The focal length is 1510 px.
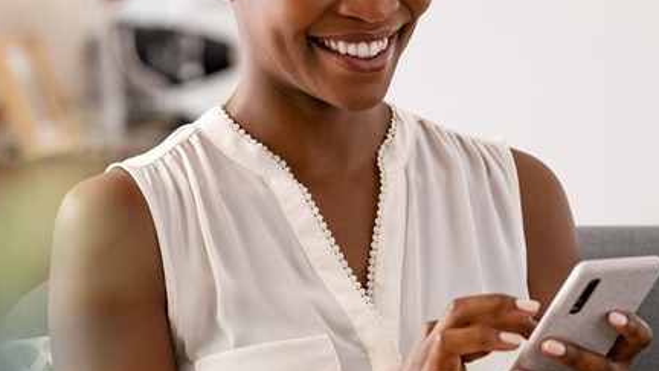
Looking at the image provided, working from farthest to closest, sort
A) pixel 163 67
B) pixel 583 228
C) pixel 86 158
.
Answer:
pixel 163 67, pixel 86 158, pixel 583 228

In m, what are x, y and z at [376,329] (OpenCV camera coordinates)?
(0.05, 0.15, 1.53)

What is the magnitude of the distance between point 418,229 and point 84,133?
14.3ft

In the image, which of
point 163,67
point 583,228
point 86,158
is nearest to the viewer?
point 583,228

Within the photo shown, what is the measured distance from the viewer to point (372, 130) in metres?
1.65

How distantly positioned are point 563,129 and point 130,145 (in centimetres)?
232

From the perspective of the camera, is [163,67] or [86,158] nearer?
[86,158]

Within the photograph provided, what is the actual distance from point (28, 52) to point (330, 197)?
4067mm

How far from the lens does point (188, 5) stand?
249 inches

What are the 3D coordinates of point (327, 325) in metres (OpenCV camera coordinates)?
(0.00, 0.14, 1.53)

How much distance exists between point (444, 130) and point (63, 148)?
11.4 ft

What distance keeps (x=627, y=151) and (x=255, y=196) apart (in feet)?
6.68

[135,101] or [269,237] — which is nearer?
[269,237]

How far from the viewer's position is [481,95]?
3197 millimetres

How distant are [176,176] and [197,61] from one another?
428cm

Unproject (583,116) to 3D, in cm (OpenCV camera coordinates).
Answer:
(58, -16, 342)

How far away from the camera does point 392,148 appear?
1.66 meters

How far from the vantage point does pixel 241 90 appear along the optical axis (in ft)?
5.26

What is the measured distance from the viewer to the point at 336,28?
1445 millimetres

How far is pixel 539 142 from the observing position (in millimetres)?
3350

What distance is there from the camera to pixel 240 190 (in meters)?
1.59

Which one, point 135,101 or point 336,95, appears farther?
point 135,101

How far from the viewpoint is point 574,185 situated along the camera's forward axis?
11.3 feet
